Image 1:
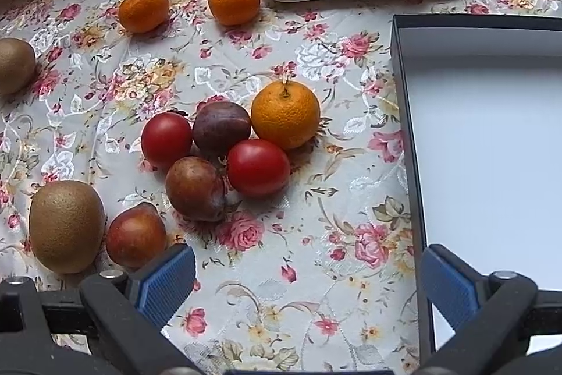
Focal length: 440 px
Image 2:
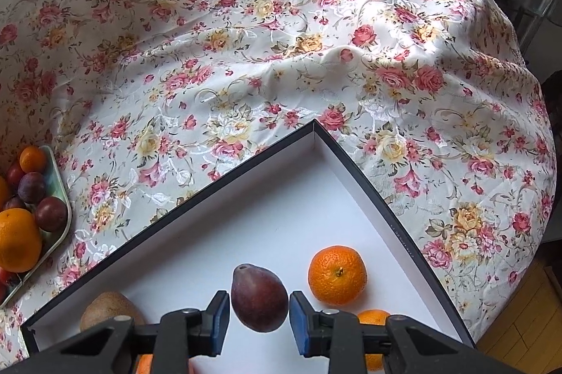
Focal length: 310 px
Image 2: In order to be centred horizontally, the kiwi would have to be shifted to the right.
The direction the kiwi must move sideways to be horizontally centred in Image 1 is right.
